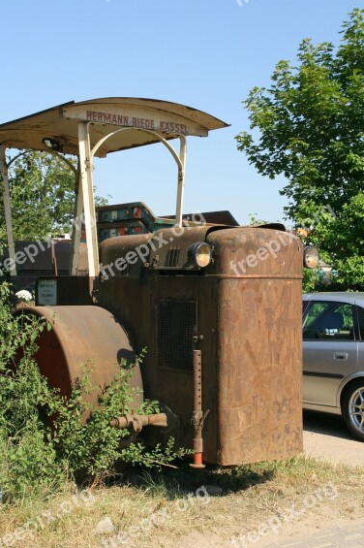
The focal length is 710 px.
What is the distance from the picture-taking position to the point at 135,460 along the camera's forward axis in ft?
16.4

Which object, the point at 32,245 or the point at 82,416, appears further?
the point at 32,245

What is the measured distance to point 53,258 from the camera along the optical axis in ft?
23.2

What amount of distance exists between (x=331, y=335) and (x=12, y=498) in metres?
4.90

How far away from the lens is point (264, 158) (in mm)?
14387

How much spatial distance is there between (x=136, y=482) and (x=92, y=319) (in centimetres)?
133

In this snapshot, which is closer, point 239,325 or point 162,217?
point 239,325

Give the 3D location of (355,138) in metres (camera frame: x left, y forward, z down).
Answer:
(-3.20, 13.09, -2.50)

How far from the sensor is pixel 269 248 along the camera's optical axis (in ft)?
16.6

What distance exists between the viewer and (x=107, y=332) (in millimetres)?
5397

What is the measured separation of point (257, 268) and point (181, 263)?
1.83ft

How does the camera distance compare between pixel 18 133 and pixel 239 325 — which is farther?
pixel 18 133

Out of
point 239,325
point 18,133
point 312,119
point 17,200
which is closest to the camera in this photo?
point 239,325

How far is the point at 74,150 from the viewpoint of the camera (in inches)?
297

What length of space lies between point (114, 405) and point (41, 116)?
2808 mm

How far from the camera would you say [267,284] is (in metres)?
5.02

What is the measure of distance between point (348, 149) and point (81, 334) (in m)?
8.84

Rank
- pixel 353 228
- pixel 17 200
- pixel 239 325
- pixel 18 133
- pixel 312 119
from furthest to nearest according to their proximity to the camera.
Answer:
pixel 312 119
pixel 353 228
pixel 17 200
pixel 18 133
pixel 239 325

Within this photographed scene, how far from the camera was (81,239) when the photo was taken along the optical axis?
782 cm

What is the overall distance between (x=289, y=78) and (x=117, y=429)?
10961 millimetres

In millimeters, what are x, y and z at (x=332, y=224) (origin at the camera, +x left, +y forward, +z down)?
(-2461, 11614, -807)

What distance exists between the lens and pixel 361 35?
543 inches

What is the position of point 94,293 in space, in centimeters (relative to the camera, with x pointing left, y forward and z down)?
(74, 597, 16)
